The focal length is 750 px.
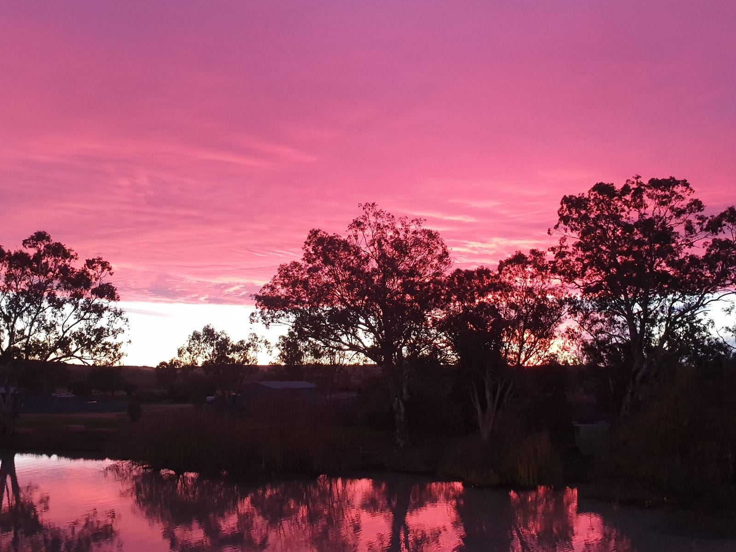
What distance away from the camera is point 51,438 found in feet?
93.9

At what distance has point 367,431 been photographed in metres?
31.5

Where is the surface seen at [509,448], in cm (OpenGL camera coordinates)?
(359, -440, -1926)

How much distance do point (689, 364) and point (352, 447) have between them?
10.6 metres

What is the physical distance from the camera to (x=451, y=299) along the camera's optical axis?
25337 mm

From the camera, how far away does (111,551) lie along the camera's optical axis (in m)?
12.0

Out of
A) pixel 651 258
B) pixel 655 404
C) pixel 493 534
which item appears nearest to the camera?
pixel 493 534

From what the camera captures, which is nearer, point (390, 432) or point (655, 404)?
point (655, 404)

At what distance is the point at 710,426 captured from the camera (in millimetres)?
15791

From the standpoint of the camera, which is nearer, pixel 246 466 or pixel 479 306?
pixel 246 466

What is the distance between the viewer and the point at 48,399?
51755mm

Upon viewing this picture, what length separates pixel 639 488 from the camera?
1639 cm

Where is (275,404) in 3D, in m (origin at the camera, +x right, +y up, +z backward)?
(-2.95, -4.09, -23.91)

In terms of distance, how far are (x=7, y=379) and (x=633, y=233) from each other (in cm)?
2402

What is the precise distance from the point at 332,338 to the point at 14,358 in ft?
45.1

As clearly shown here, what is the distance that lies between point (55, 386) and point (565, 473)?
77.3 feet

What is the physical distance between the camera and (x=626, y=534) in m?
13.3

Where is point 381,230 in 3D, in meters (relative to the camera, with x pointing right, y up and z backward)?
(0.45, 1.52, -25.39)

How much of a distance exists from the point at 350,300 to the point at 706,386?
37.2 ft

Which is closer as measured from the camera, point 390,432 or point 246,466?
point 246,466

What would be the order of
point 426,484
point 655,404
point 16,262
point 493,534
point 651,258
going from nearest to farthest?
point 493,534 → point 655,404 → point 426,484 → point 651,258 → point 16,262

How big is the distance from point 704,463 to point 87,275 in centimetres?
2353

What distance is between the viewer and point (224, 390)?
58666 millimetres
